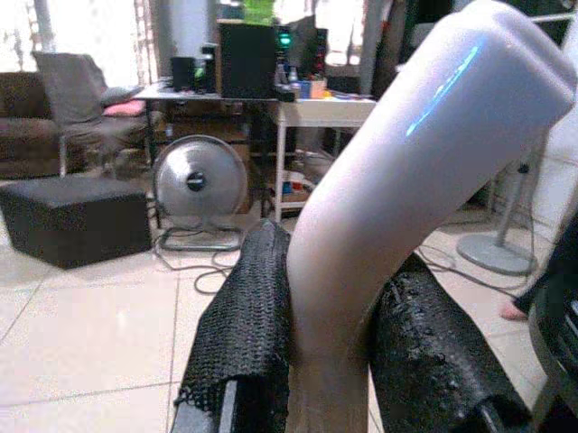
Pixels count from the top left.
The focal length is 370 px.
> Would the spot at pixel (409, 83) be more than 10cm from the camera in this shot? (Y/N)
N.
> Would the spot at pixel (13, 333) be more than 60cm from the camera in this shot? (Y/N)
Y.
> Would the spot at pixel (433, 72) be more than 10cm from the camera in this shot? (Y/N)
N.
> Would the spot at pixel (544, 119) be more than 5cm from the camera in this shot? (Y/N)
Y.
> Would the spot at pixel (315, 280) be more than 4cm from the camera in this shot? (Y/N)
Y.
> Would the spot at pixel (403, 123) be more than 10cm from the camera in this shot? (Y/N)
N.
